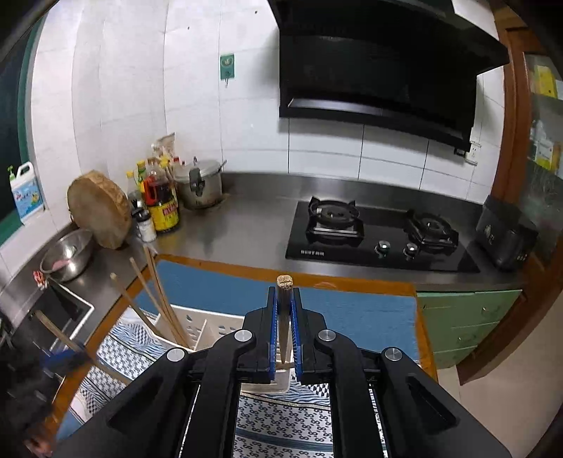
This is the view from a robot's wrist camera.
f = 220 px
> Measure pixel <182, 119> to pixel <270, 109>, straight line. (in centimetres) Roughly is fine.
46 cm
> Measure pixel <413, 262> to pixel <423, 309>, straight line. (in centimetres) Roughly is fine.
17 cm
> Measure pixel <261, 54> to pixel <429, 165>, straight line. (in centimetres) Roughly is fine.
92 cm
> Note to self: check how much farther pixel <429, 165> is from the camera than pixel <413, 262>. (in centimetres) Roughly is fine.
20 cm
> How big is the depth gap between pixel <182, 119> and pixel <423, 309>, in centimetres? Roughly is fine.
31 cm
